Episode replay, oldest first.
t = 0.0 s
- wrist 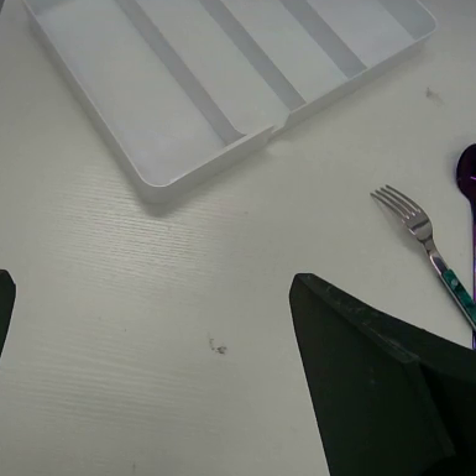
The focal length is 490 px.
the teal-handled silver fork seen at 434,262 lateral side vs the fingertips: right
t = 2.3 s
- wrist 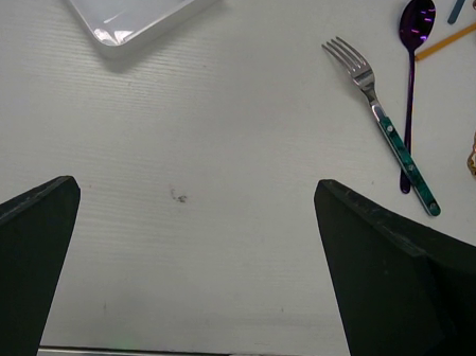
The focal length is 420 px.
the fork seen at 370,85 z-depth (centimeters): 41.5
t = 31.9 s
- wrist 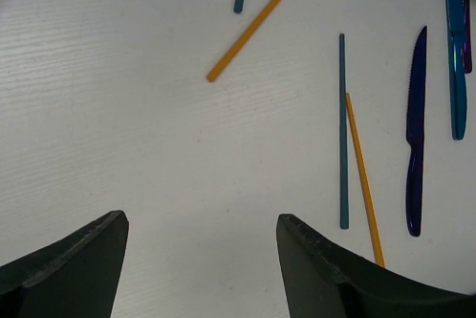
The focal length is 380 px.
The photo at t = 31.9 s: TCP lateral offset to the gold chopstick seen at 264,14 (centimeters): 4.6 right
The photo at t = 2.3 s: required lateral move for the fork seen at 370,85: right
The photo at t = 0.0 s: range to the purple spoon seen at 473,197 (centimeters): 46.7
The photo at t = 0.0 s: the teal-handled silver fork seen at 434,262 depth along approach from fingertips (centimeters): 17.5
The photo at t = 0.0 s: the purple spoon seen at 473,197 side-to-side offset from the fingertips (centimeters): 30.0 right
